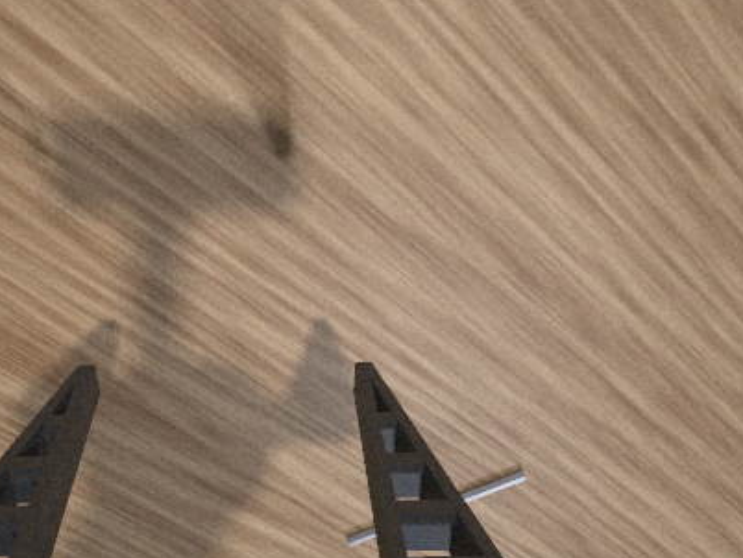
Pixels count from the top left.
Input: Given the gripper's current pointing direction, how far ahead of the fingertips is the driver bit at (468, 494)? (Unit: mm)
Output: Approx. 41 millimeters.
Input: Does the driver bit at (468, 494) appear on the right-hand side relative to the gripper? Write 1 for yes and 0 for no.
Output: 1
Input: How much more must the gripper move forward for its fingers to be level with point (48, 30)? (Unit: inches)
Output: Roughly 1.7 inches ahead of the tips.
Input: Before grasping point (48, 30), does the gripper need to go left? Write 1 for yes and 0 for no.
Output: 1
